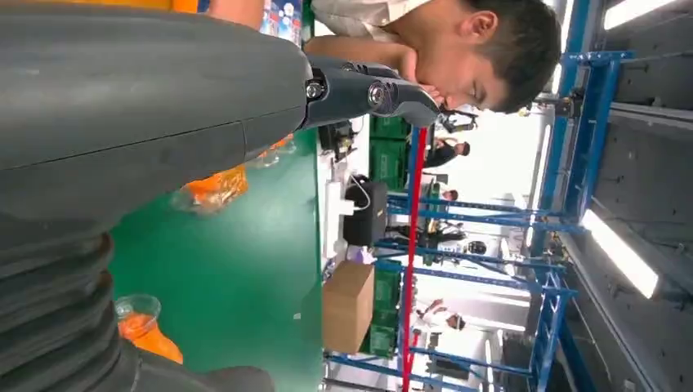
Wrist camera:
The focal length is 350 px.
| point <160, 204> depth (from camera) | 0.4 m |
| point <410, 134> depth value | 2.5 m |
| estimated 3D distance, point <160, 204> to point <410, 134> | 2.2 m |
